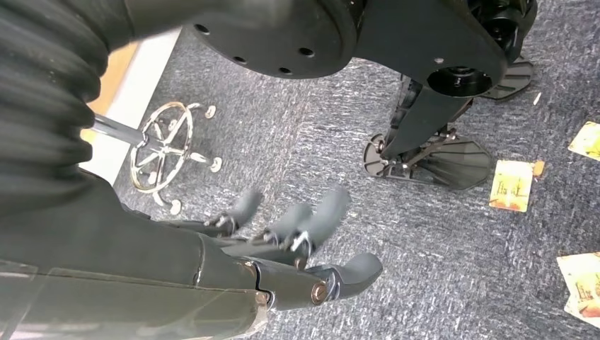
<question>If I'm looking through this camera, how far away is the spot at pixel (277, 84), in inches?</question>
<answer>~38 in</answer>
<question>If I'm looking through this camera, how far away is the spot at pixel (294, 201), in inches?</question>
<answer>~31 in</answer>
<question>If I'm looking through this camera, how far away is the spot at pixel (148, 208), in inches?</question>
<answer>~48 in</answer>
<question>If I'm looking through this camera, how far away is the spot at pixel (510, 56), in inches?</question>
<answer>~8 in</answer>
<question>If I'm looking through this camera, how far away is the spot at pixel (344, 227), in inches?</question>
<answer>~27 in</answer>
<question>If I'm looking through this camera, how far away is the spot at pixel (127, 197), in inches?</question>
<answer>~53 in</answer>
